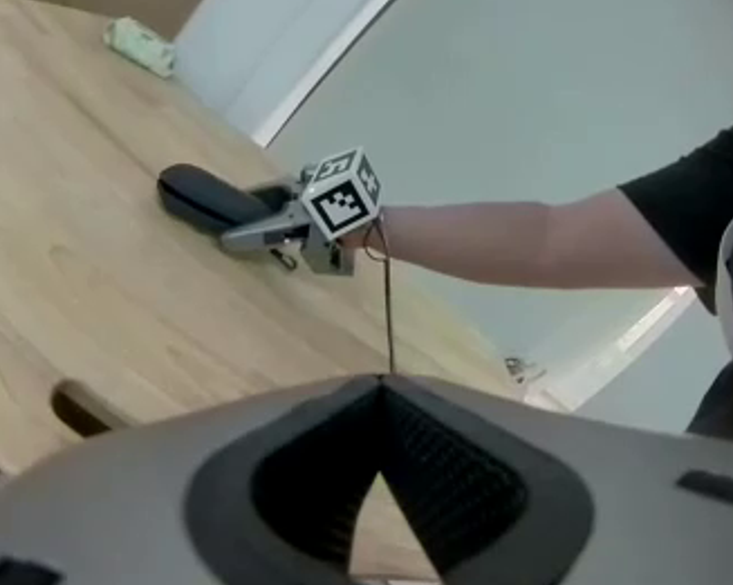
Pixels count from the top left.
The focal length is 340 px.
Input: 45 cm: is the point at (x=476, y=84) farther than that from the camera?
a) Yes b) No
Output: a) Yes
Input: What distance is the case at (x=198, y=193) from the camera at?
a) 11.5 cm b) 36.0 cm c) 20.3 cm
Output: b) 36.0 cm
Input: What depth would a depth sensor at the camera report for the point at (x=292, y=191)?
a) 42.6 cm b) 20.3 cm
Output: a) 42.6 cm
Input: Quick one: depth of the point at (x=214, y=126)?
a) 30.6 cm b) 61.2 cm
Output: b) 61.2 cm
